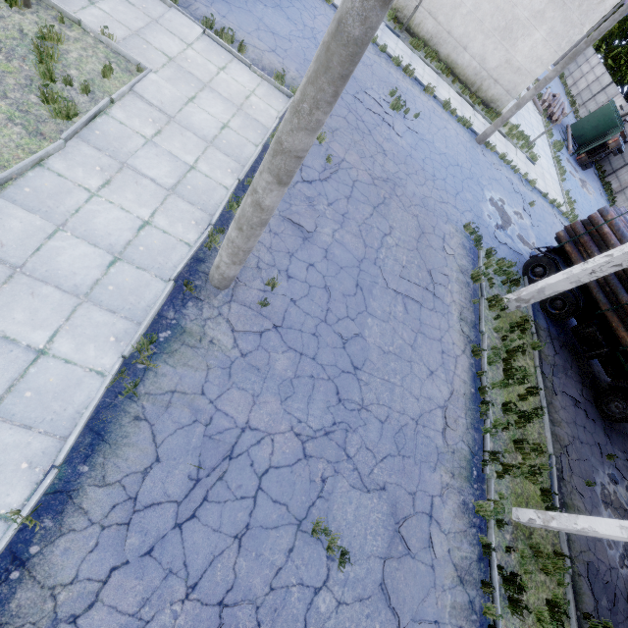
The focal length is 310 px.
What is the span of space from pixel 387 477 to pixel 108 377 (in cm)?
579

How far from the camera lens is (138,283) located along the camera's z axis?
5844 mm

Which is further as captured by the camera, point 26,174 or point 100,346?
point 26,174

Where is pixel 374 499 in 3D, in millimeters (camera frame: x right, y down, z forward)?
(1230, 3791, 6402)

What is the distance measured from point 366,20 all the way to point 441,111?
57.1 feet

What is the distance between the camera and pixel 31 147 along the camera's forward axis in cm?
582

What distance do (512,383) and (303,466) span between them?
321 inches

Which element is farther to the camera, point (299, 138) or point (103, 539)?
point (103, 539)

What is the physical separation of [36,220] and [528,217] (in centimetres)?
2035

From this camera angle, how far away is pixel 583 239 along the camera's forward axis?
11.8m

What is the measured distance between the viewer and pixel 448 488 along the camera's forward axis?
7492 millimetres

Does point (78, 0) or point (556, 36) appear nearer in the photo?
point (78, 0)

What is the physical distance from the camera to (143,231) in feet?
20.6

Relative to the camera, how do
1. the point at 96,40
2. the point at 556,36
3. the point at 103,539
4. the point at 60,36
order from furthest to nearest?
the point at 556,36
the point at 96,40
the point at 60,36
the point at 103,539

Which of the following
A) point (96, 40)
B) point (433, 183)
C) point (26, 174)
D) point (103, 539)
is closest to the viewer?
point (103, 539)

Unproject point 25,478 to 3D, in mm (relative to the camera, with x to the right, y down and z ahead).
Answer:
(-3857, 2194, 4191)

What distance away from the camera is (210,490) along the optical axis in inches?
203

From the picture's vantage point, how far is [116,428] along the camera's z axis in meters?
4.87

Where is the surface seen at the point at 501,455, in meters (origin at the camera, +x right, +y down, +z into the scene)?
(5.01, 3.78, 8.37)

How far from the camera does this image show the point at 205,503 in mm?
5062

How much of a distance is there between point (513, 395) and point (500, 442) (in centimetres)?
190

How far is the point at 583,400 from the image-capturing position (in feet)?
40.2

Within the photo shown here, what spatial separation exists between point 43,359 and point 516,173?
23103mm
